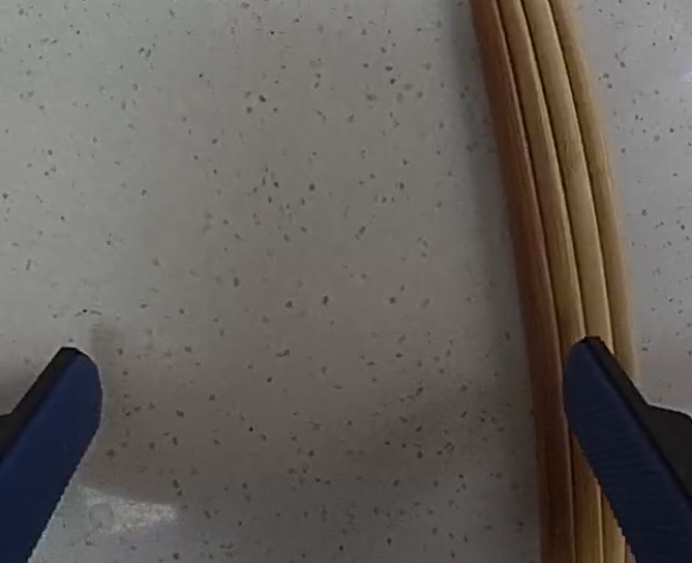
depth reading for the spot at pixel (618,257) (metres): 0.136
the speckled worktop located at (137,70) observed depth (metres): 0.128
camera-to-spot at pixel (615,201) distance (metres): 0.137
range to the spot at pixel (400,135) (metres): 0.134
